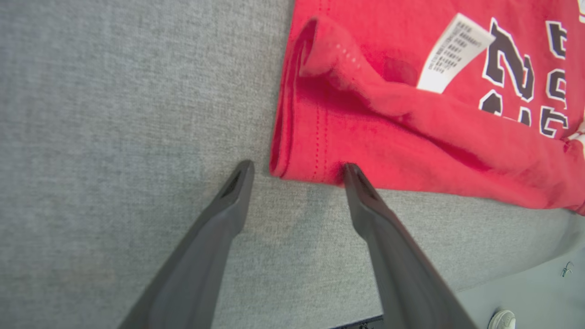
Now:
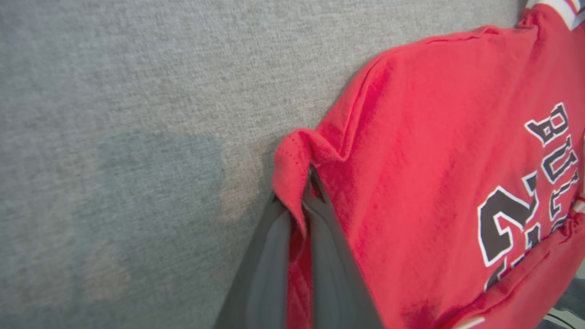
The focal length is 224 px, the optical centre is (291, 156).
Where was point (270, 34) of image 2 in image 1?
out of view
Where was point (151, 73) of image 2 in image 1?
out of view
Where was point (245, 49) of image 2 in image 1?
out of view
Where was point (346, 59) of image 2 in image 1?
out of view
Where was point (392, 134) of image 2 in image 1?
out of view
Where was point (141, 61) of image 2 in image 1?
out of view
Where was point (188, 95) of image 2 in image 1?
out of view
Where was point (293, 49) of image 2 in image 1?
out of view
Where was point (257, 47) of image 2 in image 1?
out of view
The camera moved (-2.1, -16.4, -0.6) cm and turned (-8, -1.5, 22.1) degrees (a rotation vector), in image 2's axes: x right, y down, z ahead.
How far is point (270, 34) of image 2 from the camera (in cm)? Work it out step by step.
Match in image 1: out of view, so can't triangulate
Depth by eye ≈ 9.2 cm
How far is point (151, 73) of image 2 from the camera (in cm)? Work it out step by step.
Match in image 1: out of view, so can't triangulate
Depth by eye ≈ 7.7 cm
